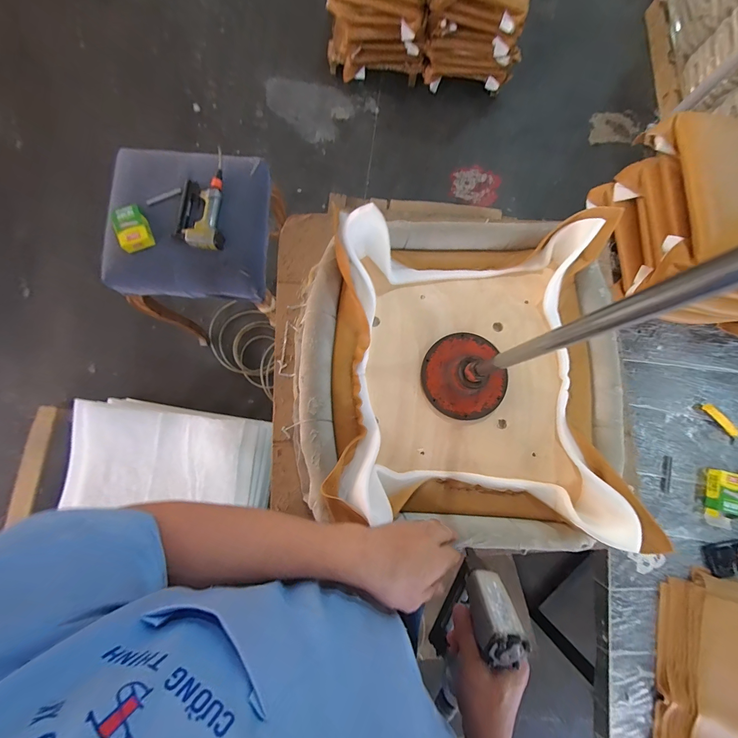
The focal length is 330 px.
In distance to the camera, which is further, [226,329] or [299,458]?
[226,329]

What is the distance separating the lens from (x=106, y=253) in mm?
950

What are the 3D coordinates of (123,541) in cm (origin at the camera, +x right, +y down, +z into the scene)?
(-20.2, 14.3, 27.7)

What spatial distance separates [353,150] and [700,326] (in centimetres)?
170.2

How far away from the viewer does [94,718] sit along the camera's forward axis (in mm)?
144

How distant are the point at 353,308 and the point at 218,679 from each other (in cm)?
46.0

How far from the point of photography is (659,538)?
0.446m

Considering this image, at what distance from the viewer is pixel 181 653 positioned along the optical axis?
18.7cm

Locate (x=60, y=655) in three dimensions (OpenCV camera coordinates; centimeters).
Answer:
(-15.3, 14.2, 16.7)

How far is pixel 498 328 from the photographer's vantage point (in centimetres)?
57.5

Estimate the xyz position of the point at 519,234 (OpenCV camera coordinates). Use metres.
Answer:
(0.270, -0.240, 0.585)

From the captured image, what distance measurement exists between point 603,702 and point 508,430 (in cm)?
88.4

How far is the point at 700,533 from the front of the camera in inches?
34.28

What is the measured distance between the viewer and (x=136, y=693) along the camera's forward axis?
0.159 metres

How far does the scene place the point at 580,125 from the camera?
1.875 metres

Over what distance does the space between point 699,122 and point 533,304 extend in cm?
74.2

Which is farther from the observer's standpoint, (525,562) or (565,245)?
(525,562)

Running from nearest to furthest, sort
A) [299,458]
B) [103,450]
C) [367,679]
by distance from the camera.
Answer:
[367,679], [299,458], [103,450]

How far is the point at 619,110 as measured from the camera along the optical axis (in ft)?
6.119

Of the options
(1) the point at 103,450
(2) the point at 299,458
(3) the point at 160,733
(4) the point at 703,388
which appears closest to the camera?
(3) the point at 160,733

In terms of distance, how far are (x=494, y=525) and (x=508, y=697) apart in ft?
0.673

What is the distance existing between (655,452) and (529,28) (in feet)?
7.742
